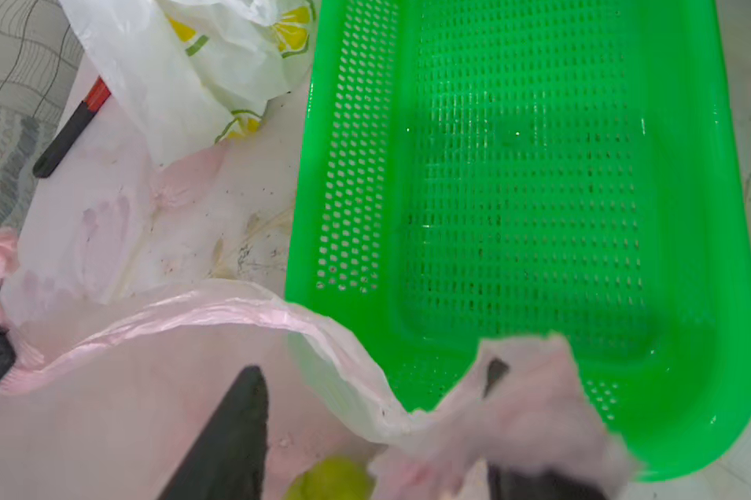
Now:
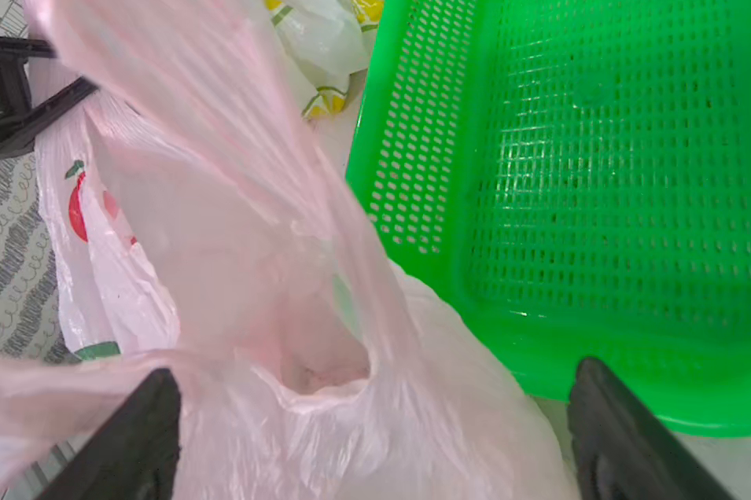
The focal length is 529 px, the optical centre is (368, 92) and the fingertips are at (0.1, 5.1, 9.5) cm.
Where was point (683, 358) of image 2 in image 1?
[595, 383]
